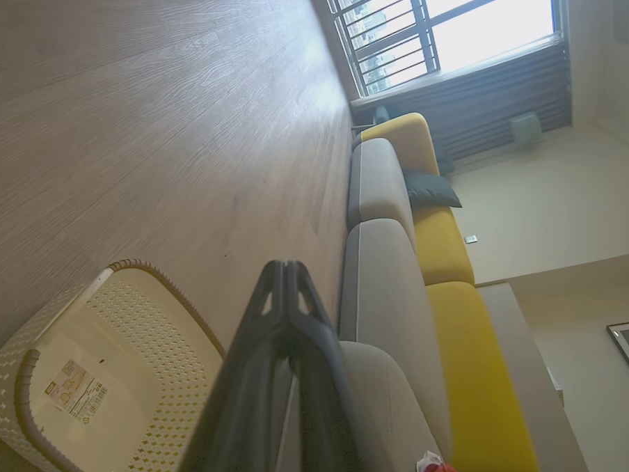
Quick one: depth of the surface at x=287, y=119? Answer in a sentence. Relative to the camera, the surface at x=287, y=119 sits at a depth of 64.0in.
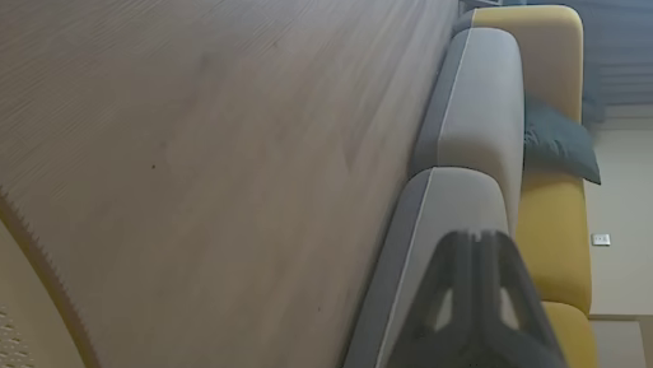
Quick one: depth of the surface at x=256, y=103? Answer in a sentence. Relative to the camera, the surface at x=256, y=103 sits at a depth of 44.8in.
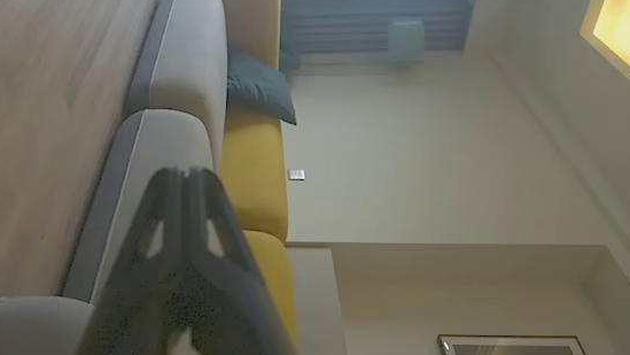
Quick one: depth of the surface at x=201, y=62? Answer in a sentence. Relative to the camera, the surface at x=201, y=62 sits at a depth of 86.6in.
